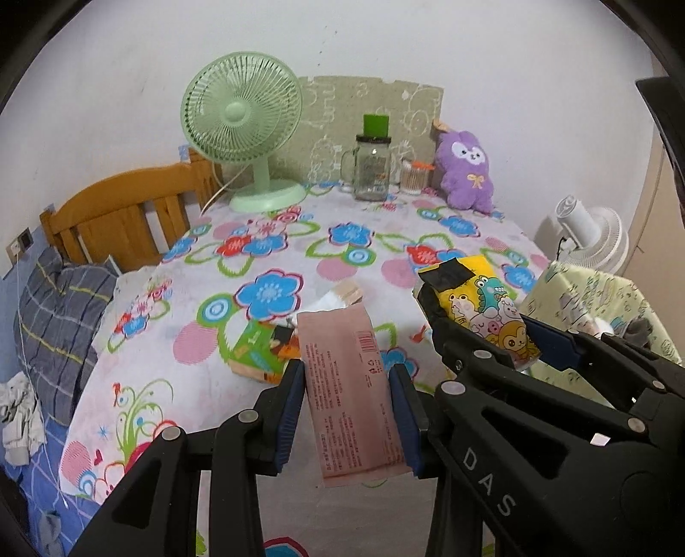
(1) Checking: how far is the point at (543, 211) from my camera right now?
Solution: Close to 0.669 meters.
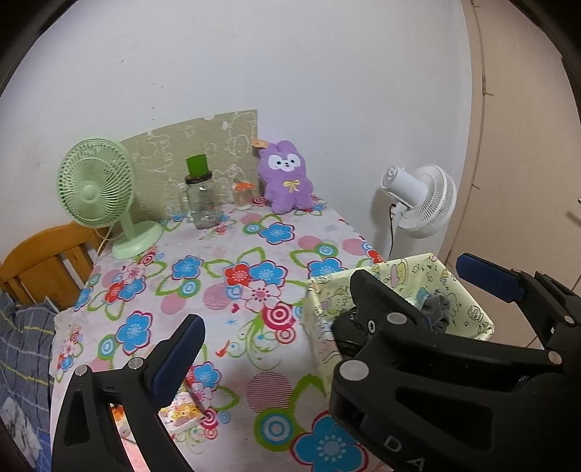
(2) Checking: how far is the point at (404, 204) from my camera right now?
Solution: Close to 0.711 meters.
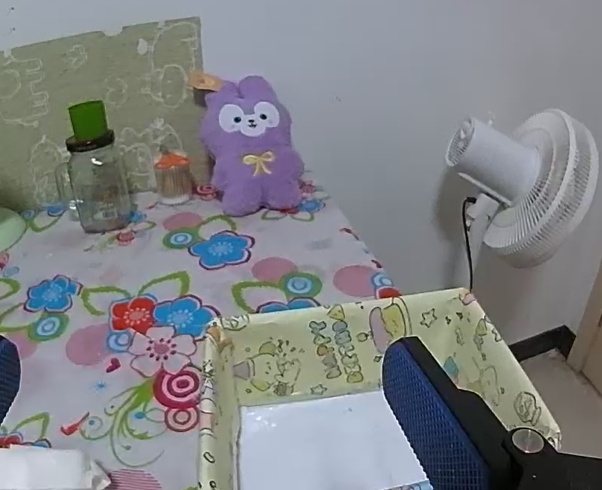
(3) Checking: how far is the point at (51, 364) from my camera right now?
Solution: Close to 0.400 meters.
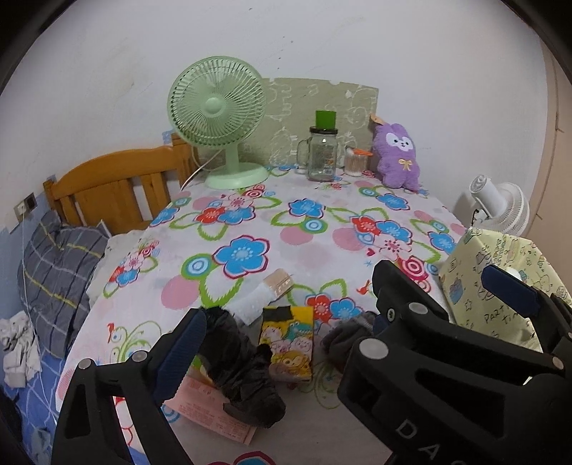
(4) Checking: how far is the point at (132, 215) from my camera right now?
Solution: Close to 0.708 meters.
